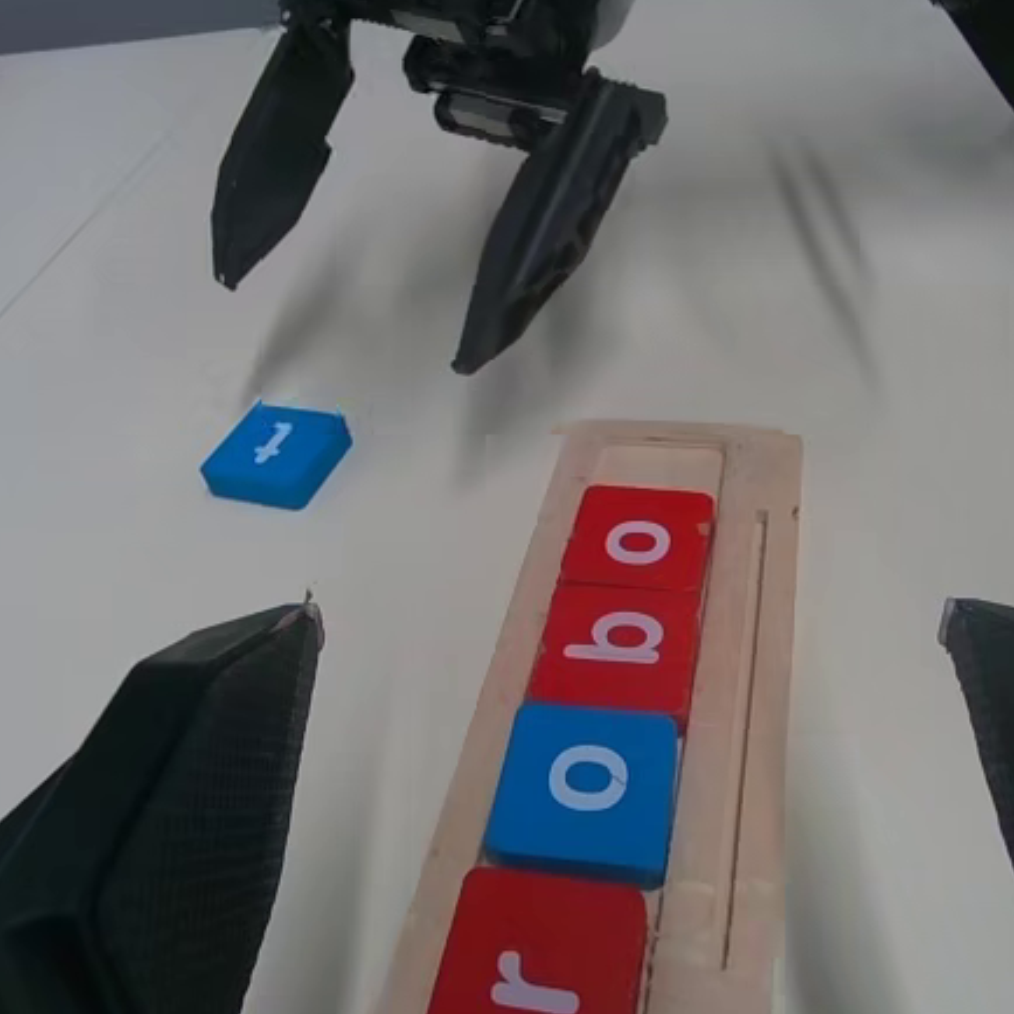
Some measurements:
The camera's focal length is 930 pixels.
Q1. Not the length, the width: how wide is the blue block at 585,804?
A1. 0.027 meters

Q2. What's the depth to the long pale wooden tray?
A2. 0.132 meters

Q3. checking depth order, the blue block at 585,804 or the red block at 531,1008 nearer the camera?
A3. the red block

